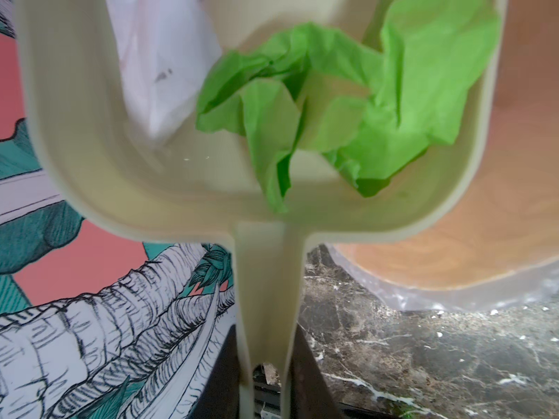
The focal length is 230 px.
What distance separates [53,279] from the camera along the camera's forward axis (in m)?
0.273

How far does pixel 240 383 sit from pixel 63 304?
13.17 inches

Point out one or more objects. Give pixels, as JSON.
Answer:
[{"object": "pan", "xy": [88, 156]}, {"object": "white scrap", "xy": [169, 72]}]

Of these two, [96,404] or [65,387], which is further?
[96,404]

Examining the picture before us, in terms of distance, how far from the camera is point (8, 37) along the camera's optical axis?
0.266m

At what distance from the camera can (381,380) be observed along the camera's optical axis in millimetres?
395

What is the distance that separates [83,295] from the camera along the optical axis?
29.6cm

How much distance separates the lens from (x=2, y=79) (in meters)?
0.256

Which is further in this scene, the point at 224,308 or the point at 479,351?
the point at 224,308

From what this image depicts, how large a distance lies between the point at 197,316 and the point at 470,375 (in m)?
0.430

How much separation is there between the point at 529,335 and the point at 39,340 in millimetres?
575

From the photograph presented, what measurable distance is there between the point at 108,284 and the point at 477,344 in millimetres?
507

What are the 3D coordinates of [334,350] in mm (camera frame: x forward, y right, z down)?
(426, 95, 230)

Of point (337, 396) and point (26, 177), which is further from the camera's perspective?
point (337, 396)

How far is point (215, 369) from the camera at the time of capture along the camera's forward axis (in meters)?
0.070

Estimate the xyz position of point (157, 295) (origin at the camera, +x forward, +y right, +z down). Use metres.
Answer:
(0.384, -0.206, 0.135)

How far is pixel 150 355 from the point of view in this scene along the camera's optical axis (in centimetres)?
36.2

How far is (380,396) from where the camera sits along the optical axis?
15.71 inches
